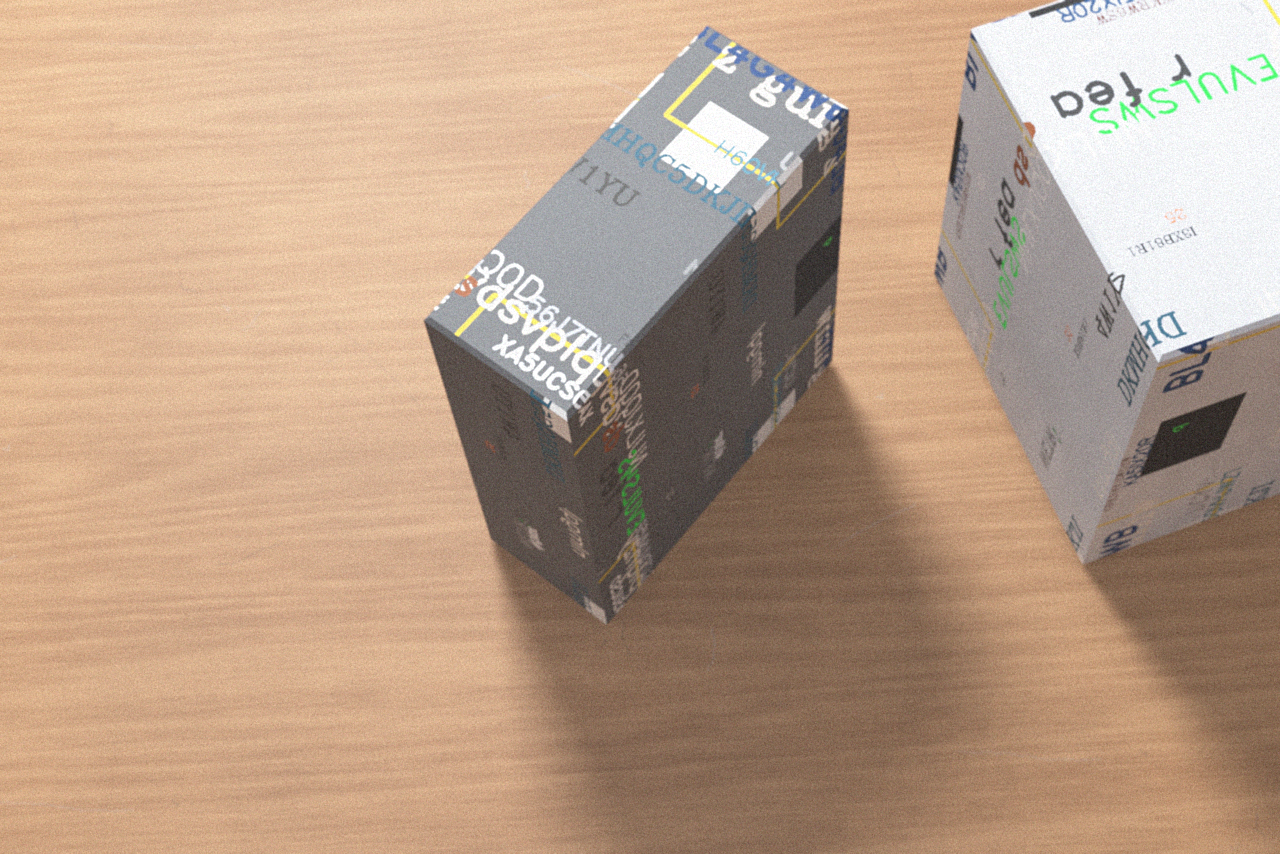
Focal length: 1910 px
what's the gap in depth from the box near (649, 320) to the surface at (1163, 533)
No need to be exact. Depth difference is 67 millimeters.
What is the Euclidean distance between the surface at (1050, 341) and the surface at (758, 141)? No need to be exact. Close to 67 millimeters.
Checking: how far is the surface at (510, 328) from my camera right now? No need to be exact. Its depth is about 289 millimeters.
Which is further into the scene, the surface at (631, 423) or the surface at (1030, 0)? The surface at (1030, 0) is deeper.
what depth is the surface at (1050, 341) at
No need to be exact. Around 330 millimeters.
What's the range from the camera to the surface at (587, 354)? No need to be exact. That's 286 millimeters.
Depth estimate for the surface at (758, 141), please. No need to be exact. That's 302 millimeters.
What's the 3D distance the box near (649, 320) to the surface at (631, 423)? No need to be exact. It's about 23 millimeters.
